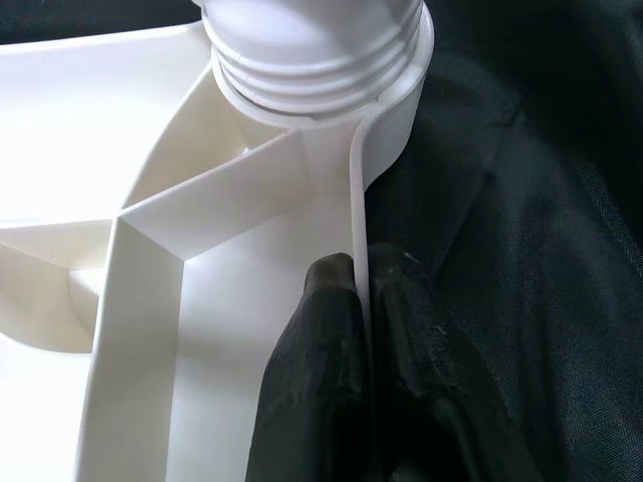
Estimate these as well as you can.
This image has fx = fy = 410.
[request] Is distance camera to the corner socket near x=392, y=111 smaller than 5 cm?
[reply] no
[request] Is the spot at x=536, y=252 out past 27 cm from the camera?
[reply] no
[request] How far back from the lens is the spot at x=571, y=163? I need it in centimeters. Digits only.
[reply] 14.5
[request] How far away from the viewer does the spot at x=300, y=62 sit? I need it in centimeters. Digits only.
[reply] 9.7
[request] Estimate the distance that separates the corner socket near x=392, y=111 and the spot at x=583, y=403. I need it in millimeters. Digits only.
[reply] 96
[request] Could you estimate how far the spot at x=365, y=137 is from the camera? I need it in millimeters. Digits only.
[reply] 111
